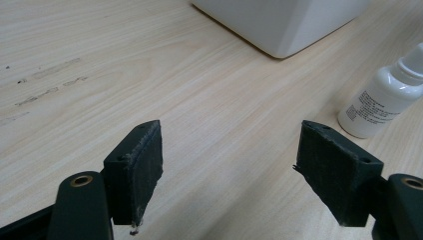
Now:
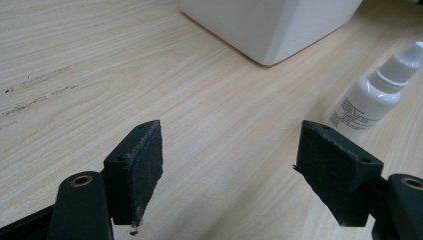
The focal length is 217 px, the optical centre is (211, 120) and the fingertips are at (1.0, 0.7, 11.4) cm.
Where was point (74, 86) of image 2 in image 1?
[85, 77]
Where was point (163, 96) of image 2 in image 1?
[175, 88]
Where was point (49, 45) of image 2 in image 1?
[59, 36]
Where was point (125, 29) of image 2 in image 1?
[135, 21]
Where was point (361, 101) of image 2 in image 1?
[381, 94]
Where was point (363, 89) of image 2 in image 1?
[384, 81]
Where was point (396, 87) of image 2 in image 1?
[420, 79]
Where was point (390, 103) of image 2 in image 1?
[412, 96]
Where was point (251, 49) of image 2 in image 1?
[264, 41]
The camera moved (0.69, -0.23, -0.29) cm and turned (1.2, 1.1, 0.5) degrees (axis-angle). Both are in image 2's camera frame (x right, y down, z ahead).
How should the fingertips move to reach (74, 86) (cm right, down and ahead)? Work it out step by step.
In image 1: (85, 77)
Lens distortion: small
With the camera's turn undone = (85, 77) rotated by (-1.2, -1.1, -0.5) degrees = (80, 82)
Shift in x = 80 - 74 = 6 px, too small to triangulate
Depth by eye ≈ 18.5 cm
Right of the camera = (x - centre x) · depth / focal length = (74 - 211) · 18.5 / 217 = -11.7 cm
Down from the camera = (y - centre y) · depth / focal length = (86 - 120) · 18.5 / 217 = -2.9 cm
Offset = (right, down, depth) - fingertips = (-11.7, -2.9, 18.5) - (1.0, 0.7, 11.4) = (-12.7, -3.6, 7.1) cm
Is that point where the fingertips would close? no
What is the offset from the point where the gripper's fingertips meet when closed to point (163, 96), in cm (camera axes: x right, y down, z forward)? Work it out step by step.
In image 1: (175, 88)
Lens distortion: small
With the camera's turn undone = (175, 88) rotated by (-1.2, -1.1, -0.5) degrees = (171, 93)
Shift in x = 171 - 163 = 8 px, too small to triangulate
Depth by eye ≈ 19.0 cm
Right of the camera = (x - centre x) · depth / focal length = (163 - 211) · 19.0 / 217 = -4.2 cm
Down from the camera = (y - centre y) · depth / focal length = (96 - 120) · 19.0 / 217 = -2.1 cm
Offset = (right, down, depth) - fingertips = (-4.2, -2.1, 19.0) - (1.0, 0.7, 11.4) = (-5.2, -2.8, 7.6) cm
Is that point where the fingertips would close? no
